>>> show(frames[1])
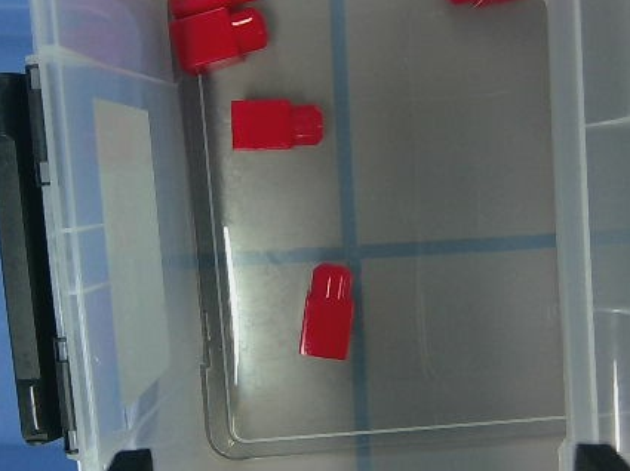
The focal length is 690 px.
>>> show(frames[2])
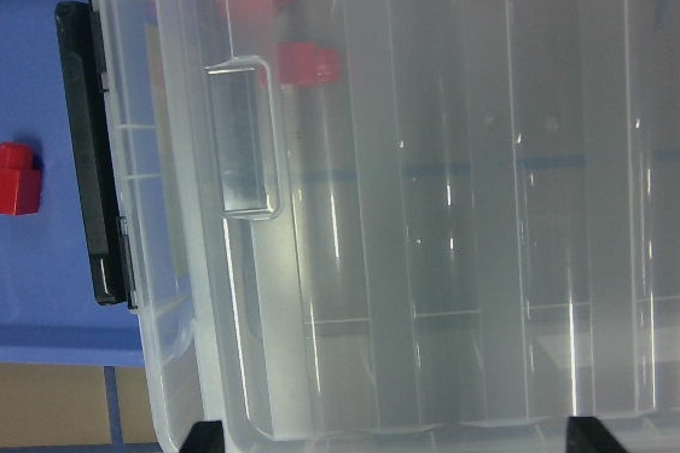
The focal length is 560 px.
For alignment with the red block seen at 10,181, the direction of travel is left.
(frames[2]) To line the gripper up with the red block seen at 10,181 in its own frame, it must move 6.2 centimetres up.
